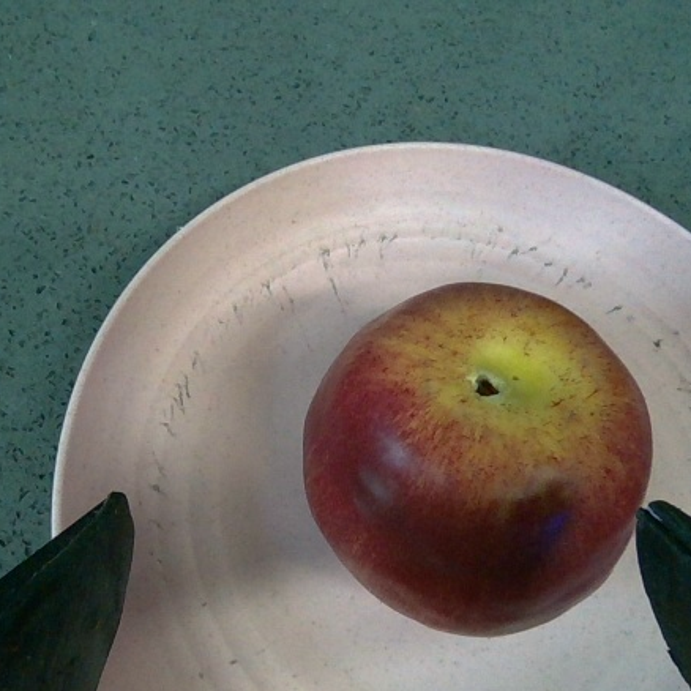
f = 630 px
Query: Ignore everything else; how wide is the apple at pixel (478, 434), in mm? A rough figure will do. Just the number.
Result: 72
